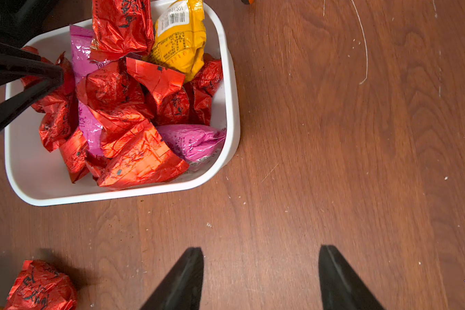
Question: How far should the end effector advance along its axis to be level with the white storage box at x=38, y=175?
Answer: approx. 13.6 centimetres

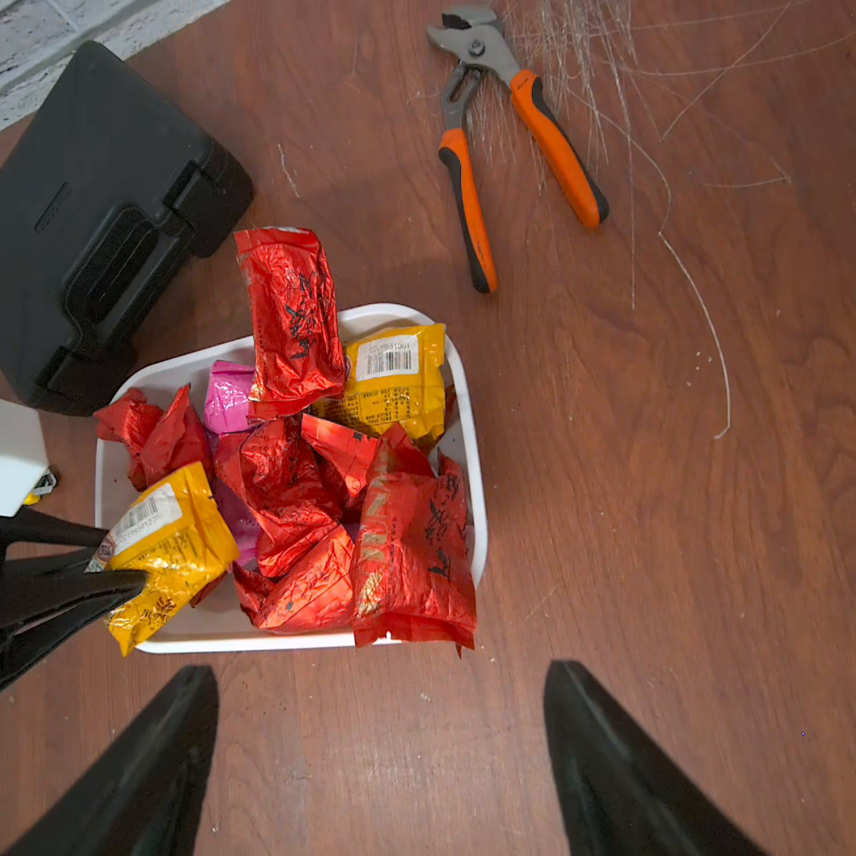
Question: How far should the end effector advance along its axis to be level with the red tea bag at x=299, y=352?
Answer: approx. 18.5 centimetres

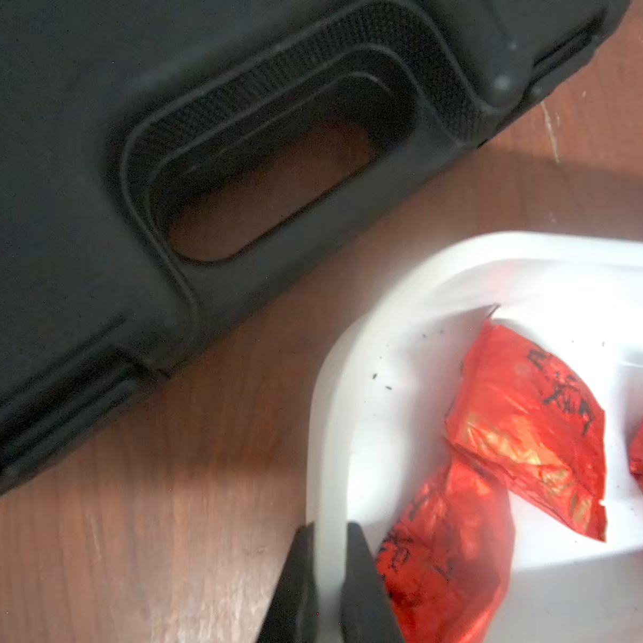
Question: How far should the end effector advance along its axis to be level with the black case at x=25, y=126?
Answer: approx. 1.6 centimetres

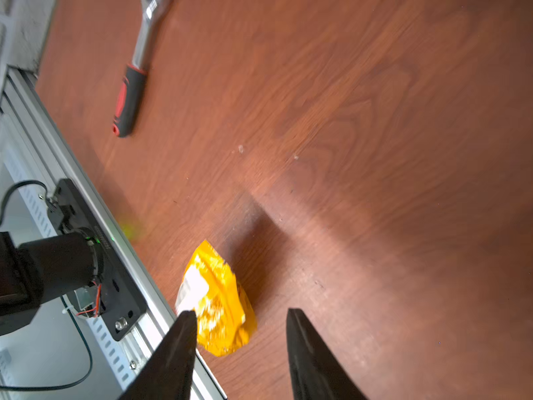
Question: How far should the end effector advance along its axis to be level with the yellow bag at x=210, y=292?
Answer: approx. 3.6 centimetres

